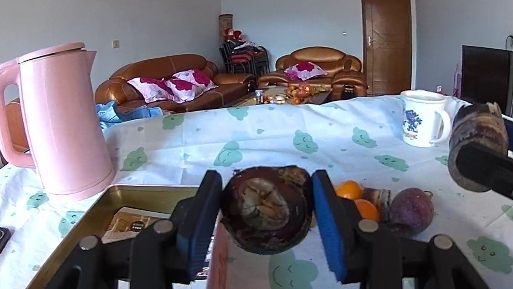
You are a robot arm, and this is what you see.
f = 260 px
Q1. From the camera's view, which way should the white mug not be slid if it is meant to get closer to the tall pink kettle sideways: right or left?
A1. right

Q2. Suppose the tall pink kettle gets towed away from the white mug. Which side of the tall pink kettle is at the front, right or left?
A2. left

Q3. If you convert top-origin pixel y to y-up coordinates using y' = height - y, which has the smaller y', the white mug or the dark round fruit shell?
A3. the dark round fruit shell

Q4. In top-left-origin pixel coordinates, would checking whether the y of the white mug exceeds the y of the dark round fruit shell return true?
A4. no

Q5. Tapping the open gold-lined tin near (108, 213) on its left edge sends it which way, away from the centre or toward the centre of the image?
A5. toward the centre

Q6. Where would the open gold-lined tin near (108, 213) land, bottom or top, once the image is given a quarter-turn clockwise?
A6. top

